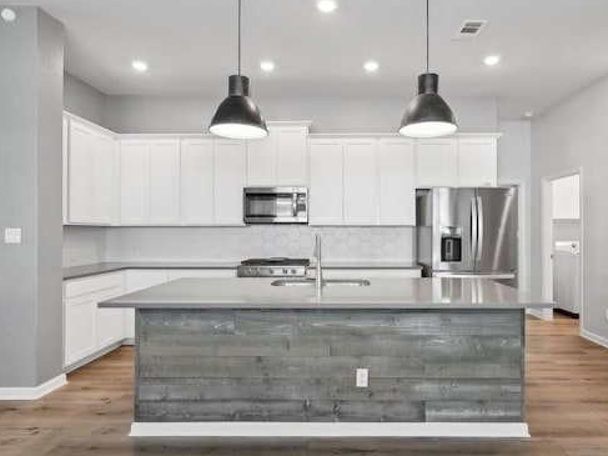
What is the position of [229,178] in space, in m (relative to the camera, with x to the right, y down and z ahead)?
(-0.87, -0.59, 5.35)

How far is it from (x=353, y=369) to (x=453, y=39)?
2948 mm

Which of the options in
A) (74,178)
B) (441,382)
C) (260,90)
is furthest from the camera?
(260,90)

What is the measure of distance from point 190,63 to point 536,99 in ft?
13.8

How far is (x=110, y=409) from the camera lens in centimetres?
333

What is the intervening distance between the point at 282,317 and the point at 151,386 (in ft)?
3.01

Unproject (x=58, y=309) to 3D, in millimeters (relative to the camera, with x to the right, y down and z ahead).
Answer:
(-1985, 658, 3827)

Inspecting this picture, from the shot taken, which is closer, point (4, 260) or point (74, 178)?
point (4, 260)

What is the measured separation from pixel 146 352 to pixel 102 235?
3.29 metres

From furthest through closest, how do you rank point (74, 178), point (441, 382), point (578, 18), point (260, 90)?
point (260, 90)
point (74, 178)
point (578, 18)
point (441, 382)

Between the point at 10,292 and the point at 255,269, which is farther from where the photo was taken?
the point at 255,269

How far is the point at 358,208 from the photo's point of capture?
5.24 meters

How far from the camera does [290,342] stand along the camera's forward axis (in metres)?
2.81

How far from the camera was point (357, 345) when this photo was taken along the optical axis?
2.77 metres

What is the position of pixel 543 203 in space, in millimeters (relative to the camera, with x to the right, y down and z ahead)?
(3406, -355, 6106)

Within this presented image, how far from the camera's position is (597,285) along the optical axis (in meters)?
4.89

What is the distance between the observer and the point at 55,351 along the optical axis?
380cm

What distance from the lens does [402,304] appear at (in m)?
2.42

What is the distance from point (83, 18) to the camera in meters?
3.77

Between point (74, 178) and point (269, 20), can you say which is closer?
point (269, 20)

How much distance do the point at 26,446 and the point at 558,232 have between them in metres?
7.20

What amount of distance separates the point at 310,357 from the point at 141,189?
353 cm

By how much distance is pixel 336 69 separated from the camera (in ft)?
15.4
